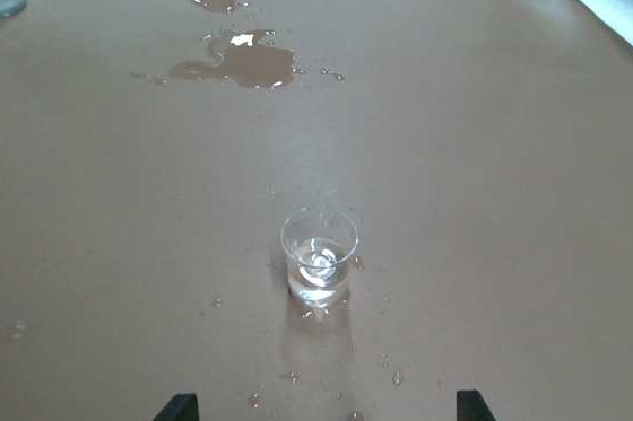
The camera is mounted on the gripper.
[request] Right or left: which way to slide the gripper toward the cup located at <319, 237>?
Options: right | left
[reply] left
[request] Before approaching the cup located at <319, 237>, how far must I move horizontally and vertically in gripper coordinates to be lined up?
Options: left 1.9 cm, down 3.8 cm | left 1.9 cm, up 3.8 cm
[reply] left 1.9 cm, up 3.8 cm
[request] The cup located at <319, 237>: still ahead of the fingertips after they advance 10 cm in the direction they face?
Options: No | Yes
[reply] Yes
